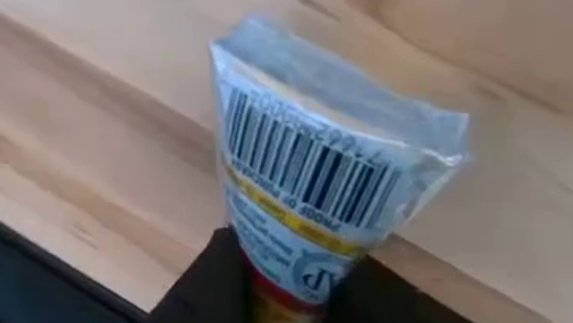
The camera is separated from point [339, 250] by 3.1 in.
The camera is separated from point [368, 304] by 2.9 in.
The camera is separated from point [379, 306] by 2.9 in.
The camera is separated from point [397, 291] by 3.0 in.
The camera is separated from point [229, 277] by 3.1 in.
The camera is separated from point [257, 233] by 3.2 in.
